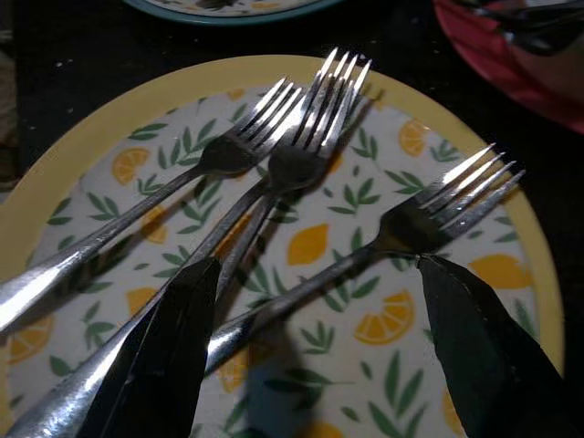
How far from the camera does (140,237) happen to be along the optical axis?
0.493 feet

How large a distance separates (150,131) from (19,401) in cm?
11.6

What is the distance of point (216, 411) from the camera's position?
0.384ft

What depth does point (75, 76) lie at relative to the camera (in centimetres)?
21.7

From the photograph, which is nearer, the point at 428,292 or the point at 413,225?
the point at 428,292

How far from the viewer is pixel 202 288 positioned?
0.300ft

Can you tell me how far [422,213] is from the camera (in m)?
0.145

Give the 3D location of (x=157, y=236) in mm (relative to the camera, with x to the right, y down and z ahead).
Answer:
(-55, 9, 150)

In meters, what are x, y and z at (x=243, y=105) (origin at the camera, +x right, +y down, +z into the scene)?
(-0.024, -0.053, 0.181)

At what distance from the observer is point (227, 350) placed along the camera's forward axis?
0.407ft

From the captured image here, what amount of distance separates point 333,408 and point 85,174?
5.52 inches

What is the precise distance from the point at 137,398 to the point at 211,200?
4.07 inches

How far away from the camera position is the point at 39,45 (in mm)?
235

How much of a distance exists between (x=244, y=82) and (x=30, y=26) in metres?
0.171

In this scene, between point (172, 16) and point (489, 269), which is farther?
point (172, 16)

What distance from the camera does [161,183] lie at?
0.536ft

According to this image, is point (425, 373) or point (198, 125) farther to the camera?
point (198, 125)

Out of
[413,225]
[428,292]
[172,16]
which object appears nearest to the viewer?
[428,292]

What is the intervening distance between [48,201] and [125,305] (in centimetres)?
6.1

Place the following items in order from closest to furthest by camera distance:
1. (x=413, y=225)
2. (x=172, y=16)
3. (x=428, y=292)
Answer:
1. (x=428, y=292)
2. (x=413, y=225)
3. (x=172, y=16)

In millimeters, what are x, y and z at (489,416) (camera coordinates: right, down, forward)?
(38, 39, 71)

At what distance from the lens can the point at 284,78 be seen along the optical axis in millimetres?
185

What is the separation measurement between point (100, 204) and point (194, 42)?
118 millimetres
